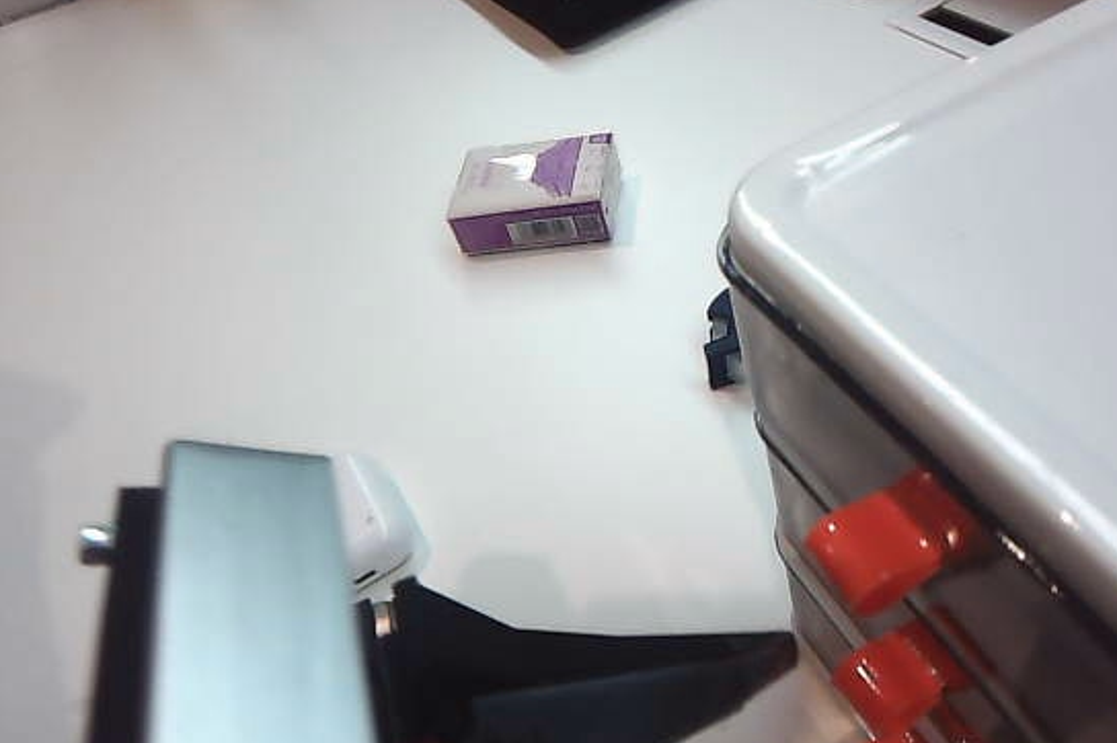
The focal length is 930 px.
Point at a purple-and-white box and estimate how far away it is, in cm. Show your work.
Position in the image: (549, 193)
Endpoints: (450, 202), (618, 185)
Apparent size = √((618 − 450)² + (202 − 185)²) = 169 px
Physical size ≈ 8.0 cm
Distance from the camera = focal length × physical size ÷ apparent size = 930 × 8.0 ÷ 169 = 44.0 cm
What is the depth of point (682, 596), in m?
0.307
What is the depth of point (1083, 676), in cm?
13.0
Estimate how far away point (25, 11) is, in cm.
87.3
